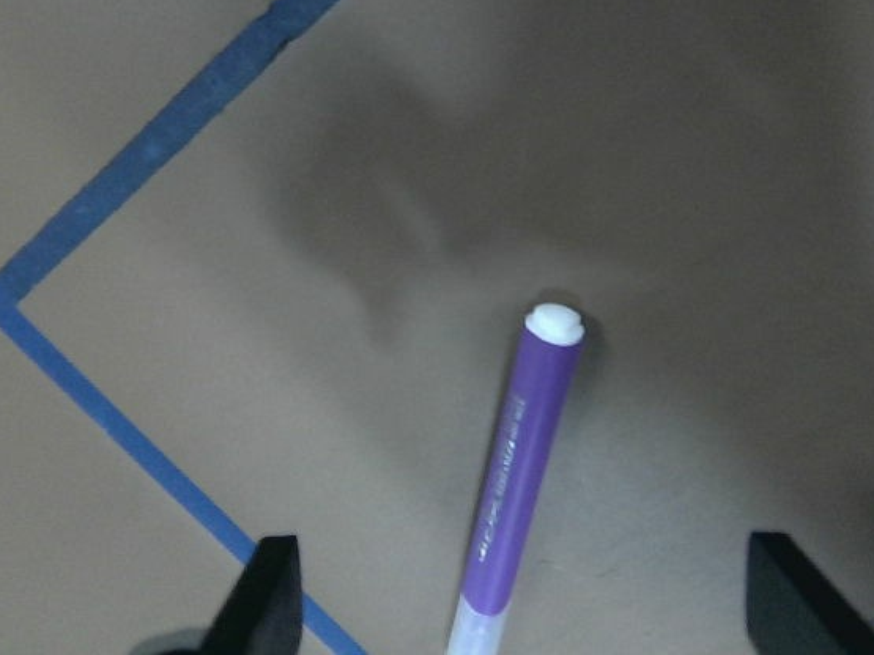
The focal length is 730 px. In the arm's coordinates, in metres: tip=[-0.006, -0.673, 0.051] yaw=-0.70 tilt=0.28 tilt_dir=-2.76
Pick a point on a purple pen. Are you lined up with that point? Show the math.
Purple pen: pixel (548, 351)
Going straight down, the gripper lands at: (536, 436)
Gap right in the picture ≈ 0.002 m
Gap up in the picture ≈ 0.027 m
Picture right, in the arm's axes = (cos(yaw), sin(yaw)) = (cos(-0.70), sin(-0.70)) = (0.765, -0.644)
Picture up, in the arm's axes = (-sin(yaw), cos(yaw)) = (0.644, 0.765)
Move = gap right · picture right + gap up · picture up = 0.002 · (0.765, -0.644) + 0.027 · (0.644, 0.765) = (0.019, 0.019) m
Goal = tip + move = (-0.006, -0.673) + (0.019, 0.019) = (0.013, -0.654) m
Length of the move = √(0.019² + 0.019²) = 0.027 m
Lined up (within 0.02 m)? 0.027 ≥ 0.02, so no
